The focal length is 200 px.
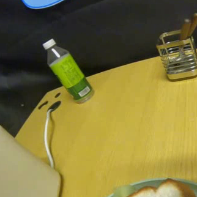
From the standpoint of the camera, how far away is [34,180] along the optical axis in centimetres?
27.4

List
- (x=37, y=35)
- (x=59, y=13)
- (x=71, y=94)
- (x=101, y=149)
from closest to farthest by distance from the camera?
(x=101, y=149), (x=71, y=94), (x=59, y=13), (x=37, y=35)

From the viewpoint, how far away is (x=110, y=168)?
12.21 inches

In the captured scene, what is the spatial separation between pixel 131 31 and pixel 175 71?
290 millimetres

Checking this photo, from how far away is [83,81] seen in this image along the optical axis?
22.80 inches

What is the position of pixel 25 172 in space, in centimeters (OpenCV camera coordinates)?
(-11.7, 11.0, 26.7)

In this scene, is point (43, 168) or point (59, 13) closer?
point (43, 168)

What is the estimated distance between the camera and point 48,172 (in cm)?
30.7

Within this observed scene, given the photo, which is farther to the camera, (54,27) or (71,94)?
(54,27)

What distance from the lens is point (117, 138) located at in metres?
0.369

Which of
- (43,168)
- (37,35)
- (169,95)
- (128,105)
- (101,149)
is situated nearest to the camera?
(43,168)

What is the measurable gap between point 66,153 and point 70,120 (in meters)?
0.139

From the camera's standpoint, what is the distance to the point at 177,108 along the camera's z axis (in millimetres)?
351

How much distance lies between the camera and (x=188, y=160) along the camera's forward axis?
24.1cm

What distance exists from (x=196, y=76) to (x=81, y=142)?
30.6cm

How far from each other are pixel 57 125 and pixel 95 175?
0.929 feet

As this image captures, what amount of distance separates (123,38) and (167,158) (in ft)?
1.712

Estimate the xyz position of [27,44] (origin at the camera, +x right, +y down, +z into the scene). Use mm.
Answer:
(-315, -266, 778)

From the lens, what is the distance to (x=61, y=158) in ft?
1.370

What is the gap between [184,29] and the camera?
0.335 m

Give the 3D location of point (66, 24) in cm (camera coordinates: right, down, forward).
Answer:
(-14.2, -30.6, 68.5)

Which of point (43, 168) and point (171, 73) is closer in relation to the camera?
point (43, 168)

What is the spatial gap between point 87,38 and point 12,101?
1.770ft
